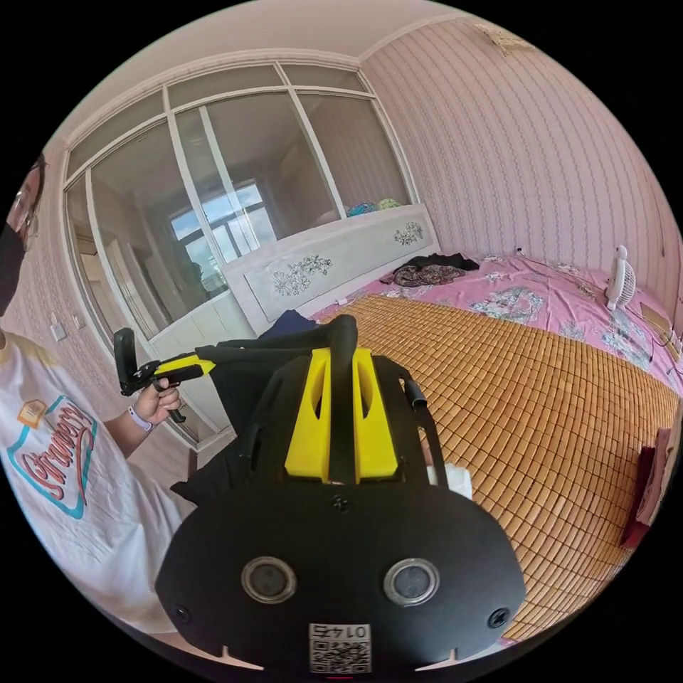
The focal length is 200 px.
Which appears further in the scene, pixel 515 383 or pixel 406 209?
pixel 406 209

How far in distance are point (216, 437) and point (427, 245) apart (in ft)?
8.88

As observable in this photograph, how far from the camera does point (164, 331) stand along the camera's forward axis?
108.9 centimetres

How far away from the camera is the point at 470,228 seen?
143.6 cm

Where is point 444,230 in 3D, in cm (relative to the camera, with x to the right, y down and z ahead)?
(102.0, -118.4, 165.6)

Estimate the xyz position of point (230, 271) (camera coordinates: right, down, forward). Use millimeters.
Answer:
(-698, -479, 1076)

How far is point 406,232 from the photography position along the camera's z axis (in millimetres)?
1561

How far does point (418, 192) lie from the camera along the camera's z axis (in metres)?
1.59

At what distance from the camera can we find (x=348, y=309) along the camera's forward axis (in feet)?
4.18

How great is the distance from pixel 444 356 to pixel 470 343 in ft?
0.41

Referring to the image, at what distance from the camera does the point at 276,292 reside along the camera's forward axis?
1.22 meters

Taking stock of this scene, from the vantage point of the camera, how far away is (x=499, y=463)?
0.32m

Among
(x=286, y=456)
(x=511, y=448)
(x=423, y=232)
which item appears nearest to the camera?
(x=286, y=456)

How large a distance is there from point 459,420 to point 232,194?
166.9cm

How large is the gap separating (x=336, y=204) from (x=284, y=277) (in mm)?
721

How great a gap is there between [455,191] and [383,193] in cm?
83.8

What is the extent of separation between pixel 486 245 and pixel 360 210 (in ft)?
4.02

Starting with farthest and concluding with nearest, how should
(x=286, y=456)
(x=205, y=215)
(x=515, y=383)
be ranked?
1. (x=205, y=215)
2. (x=515, y=383)
3. (x=286, y=456)

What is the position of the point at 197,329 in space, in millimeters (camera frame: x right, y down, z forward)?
(-1034, -138, 1196)

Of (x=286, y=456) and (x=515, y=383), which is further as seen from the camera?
(x=515, y=383)

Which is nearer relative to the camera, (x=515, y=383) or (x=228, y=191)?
(x=515, y=383)

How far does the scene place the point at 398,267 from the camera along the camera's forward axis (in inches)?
59.53

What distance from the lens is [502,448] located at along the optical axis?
0.34m
